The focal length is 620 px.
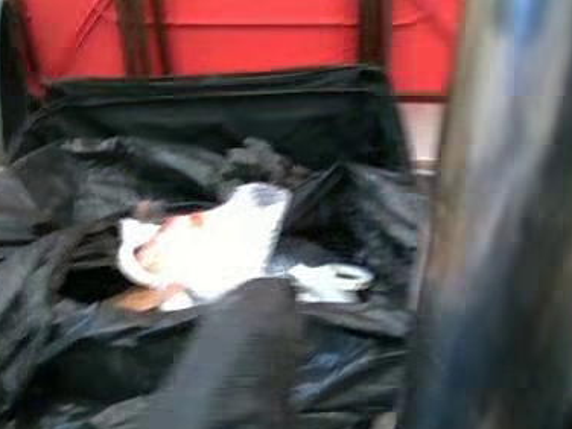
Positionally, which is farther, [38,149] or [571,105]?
[38,149]

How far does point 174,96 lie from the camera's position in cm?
84.4

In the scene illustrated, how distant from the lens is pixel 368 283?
2.341 feet

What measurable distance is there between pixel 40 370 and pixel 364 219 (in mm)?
362

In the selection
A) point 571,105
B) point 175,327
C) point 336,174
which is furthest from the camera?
point 336,174

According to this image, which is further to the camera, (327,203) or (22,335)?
(327,203)

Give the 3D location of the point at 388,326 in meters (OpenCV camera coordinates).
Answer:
(0.091, 0.099, 0.537)

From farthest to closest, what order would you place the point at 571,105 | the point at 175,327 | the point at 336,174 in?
1. the point at 336,174
2. the point at 175,327
3. the point at 571,105

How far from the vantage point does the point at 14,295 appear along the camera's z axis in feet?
1.900

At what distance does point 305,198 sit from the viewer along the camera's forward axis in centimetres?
73.6

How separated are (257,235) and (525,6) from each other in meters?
0.498

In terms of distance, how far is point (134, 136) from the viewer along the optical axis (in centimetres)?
85.6

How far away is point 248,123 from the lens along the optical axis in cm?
85.1

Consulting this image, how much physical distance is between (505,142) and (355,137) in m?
0.765

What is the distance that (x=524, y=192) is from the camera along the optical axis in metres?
0.099

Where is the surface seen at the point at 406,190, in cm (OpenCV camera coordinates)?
(13.1, -2.5, 66.4)

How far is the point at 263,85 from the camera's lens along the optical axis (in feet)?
2.742

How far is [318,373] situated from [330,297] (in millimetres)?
140

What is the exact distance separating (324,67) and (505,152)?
0.752 metres

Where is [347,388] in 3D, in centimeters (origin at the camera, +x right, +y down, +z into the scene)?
(5.7, 15.9, 55.5)

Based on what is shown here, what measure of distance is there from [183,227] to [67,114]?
0.234m

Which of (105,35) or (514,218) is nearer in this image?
(514,218)

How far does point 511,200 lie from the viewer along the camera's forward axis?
0.332ft
